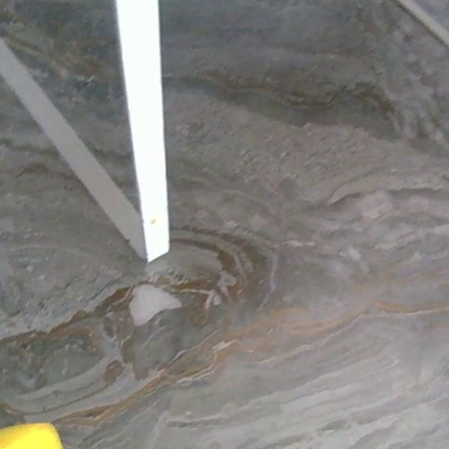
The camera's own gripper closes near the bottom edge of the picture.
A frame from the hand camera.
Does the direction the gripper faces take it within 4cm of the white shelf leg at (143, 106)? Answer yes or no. No
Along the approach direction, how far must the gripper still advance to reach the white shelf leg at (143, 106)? 8.8cm
